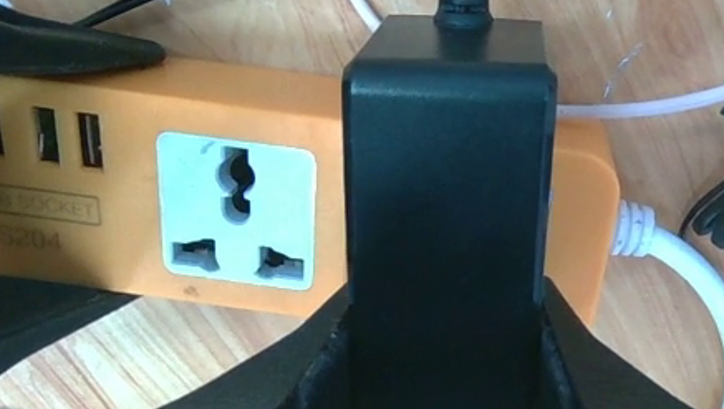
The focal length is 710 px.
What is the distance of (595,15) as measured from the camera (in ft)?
0.51

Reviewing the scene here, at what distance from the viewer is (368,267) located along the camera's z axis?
0.360 ft

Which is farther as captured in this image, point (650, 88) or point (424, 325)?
point (650, 88)

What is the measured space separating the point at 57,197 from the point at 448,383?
11.2 centimetres

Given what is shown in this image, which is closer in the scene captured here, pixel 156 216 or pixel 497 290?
pixel 497 290

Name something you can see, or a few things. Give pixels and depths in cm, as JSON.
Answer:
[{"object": "orange socket strip", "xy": [33, 247], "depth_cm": 17.4}, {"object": "black plug", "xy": [448, 217], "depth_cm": 10.4}]

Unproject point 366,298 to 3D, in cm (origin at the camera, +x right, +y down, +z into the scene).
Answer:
(0.1, 1.5, 11.2)

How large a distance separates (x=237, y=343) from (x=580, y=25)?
131 mm

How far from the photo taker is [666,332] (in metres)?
0.19

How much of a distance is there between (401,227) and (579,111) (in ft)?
0.24

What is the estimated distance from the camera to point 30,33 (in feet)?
0.47

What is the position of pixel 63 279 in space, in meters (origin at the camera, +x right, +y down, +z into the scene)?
(-0.067, 0.017, 0.176)

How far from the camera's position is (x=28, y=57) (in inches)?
5.65

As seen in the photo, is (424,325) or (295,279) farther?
(295,279)

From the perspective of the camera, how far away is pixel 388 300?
111 mm

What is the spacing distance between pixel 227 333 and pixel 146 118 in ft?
0.26

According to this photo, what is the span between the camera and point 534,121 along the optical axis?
0.317 feet

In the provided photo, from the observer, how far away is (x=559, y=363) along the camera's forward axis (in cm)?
9.3
